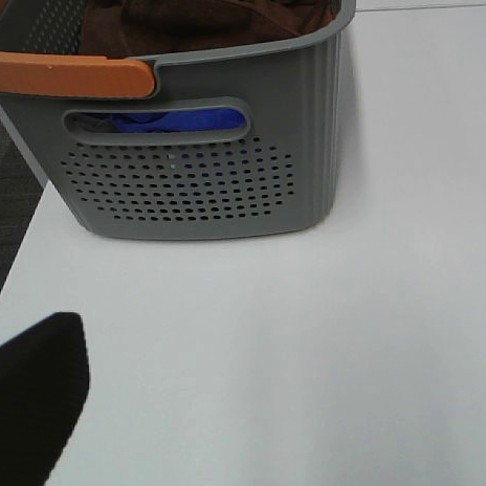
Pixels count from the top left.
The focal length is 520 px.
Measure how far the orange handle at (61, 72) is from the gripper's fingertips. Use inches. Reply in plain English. It's 9.9 inches.
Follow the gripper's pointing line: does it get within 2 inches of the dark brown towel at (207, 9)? No
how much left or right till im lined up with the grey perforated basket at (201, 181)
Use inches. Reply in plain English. Approximately 2.6 inches to the left.
